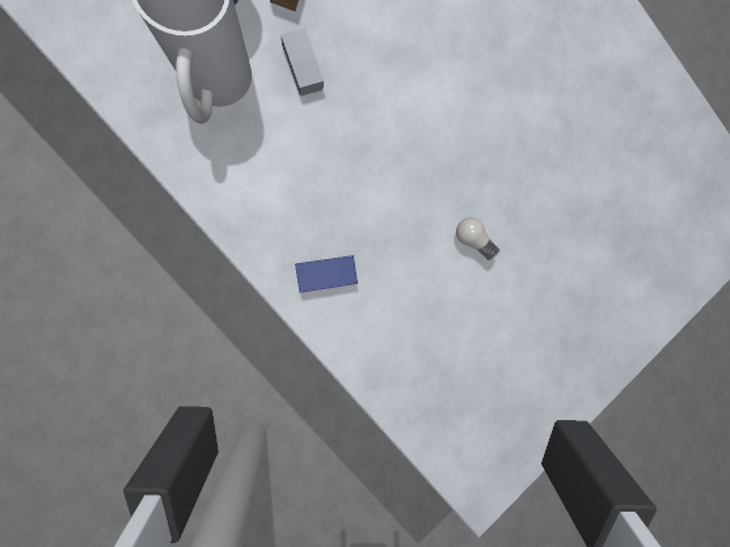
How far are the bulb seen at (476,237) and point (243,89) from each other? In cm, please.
I'd say 26.9 cm.
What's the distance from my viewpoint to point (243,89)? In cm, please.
Approximately 33.3 cm.
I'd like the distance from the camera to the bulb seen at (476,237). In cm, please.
I'd say 35.4 cm.
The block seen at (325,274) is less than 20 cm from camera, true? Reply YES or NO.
NO.
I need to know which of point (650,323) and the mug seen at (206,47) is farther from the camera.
The farther one is point (650,323).
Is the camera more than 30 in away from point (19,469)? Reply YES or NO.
YES.
